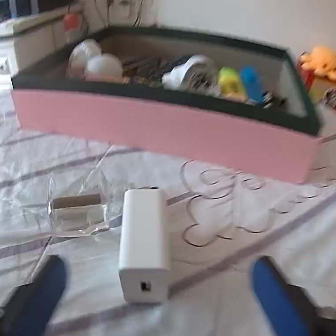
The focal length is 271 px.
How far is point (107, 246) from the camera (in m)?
0.16
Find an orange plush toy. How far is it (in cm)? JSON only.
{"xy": [324, 61], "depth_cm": 87.5}
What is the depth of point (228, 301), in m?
0.14
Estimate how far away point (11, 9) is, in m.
0.89
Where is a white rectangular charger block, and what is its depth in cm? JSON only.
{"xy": [143, 249], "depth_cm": 11.9}
